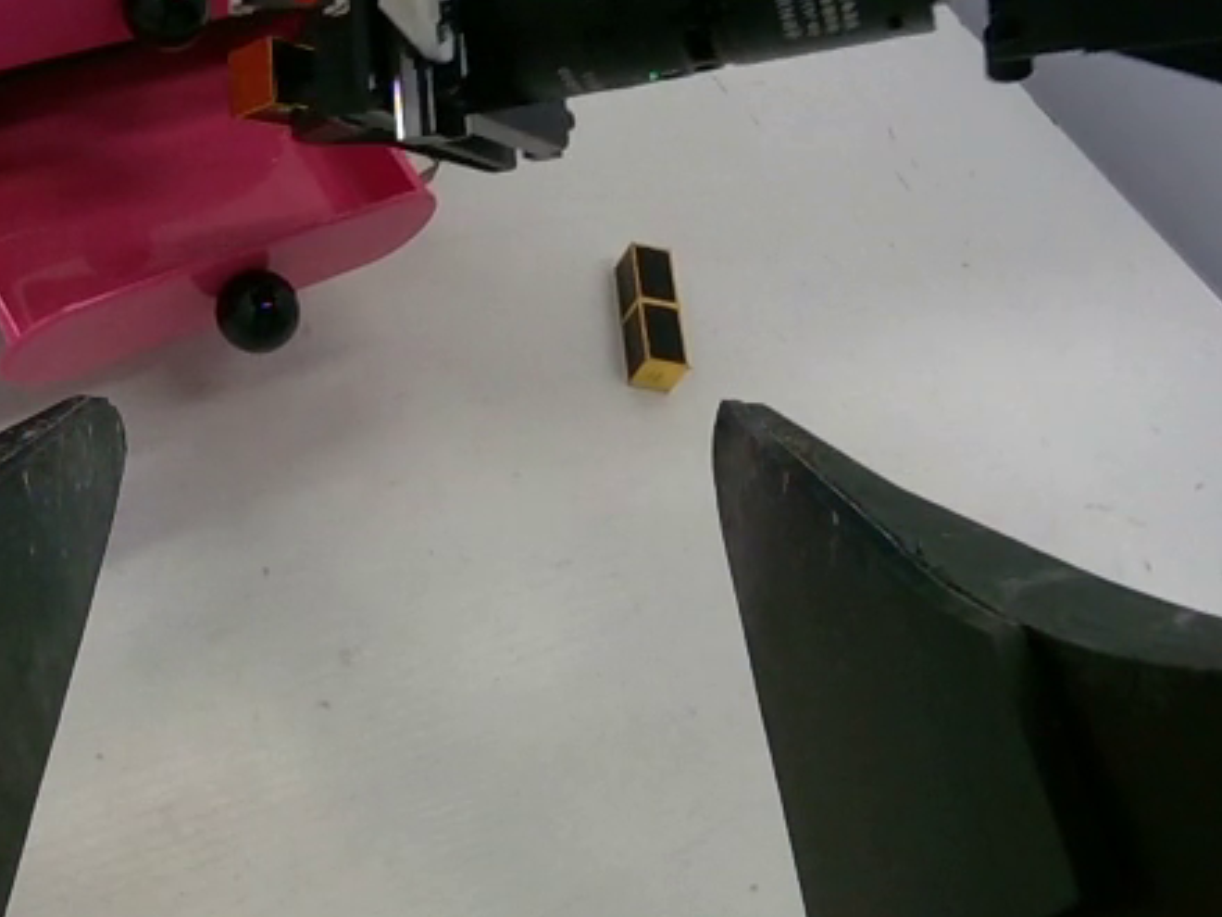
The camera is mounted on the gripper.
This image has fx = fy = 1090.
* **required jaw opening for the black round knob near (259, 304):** 0.029 m
